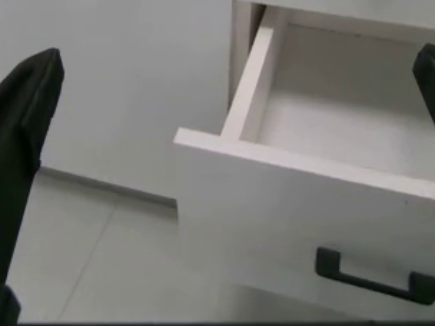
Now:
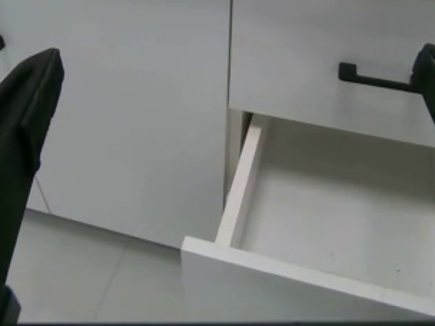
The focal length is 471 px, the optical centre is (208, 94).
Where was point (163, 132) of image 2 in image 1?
[156, 41]
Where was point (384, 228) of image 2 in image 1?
[422, 156]
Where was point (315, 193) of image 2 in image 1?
[337, 119]
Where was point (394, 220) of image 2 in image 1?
[433, 148]
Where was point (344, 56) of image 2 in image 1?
out of view
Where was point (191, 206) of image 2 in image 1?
hidden
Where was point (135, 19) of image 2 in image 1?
out of view
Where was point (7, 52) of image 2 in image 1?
out of view
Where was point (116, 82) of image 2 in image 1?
out of view
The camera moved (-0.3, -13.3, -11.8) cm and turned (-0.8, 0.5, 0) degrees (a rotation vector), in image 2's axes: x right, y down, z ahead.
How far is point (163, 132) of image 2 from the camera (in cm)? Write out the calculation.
Match in image 1: (156, 41)
Lens distortion: small
Without the rotation = (156, 41) rotated by (0.8, -0.5, 0) degrees = (152, 34)
Disparity in y = 34 - 132 = -98 px
Pixels from centre = 34 - 94 = -60 px
Depth = (focal length · move down - pixels from centre · move ahead) / disparity = (471 · (-13.3) - (-60) · (-11.8)) / (-98) = (-6264.3 - 708) / (-98) = -6972.3 / (-98) = 71.1 cm
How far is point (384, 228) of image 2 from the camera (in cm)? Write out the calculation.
Match in image 1: (422, 156)
Lens distortion: small
Without the rotation = (422, 156) rotated by (0.8, -0.5, 0) degrees = (417, 149)
Disparity in y = 149 - 228 = -79 px
Pixels from centre = 149 - 94 = 55 px
Depth = (focal length · move down - pixels from centre · move ahead) / disparity = (471 · (-13.3) - 55 · (-11.8)) / (-79) = (-6264.3 - (-649)) / (-79) = -5615.3 / (-79) = 71.1 cm
